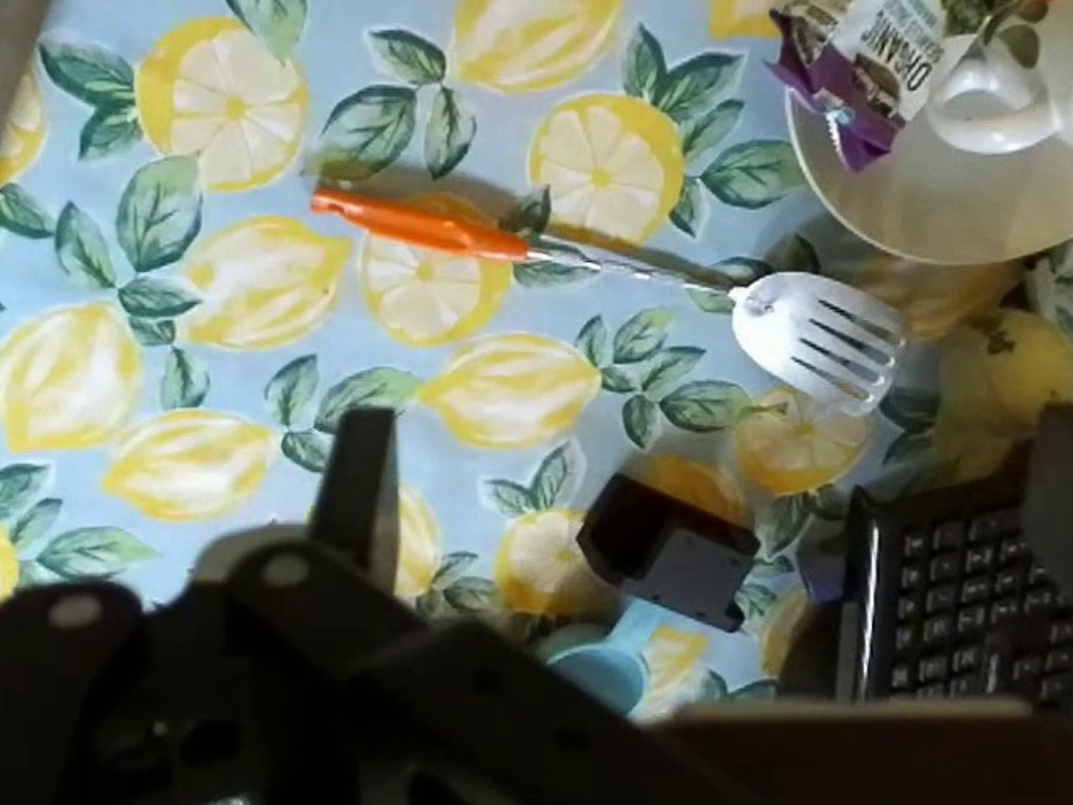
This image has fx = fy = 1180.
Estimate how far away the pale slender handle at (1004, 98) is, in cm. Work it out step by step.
True span ~ 4.2 cm
Opposite edges: (969, 150), (1025, 69)
Span in pixels = sqrt((1025 - 969)**2 + (150 - 69)**2) = 98 px
Distance from the camera = focal length * true span / span in pixels = 1180 * 4.2 / 98 = 50.6 cm
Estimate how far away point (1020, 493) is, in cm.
65.9
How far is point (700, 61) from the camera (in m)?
0.54
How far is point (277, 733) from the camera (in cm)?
11.6
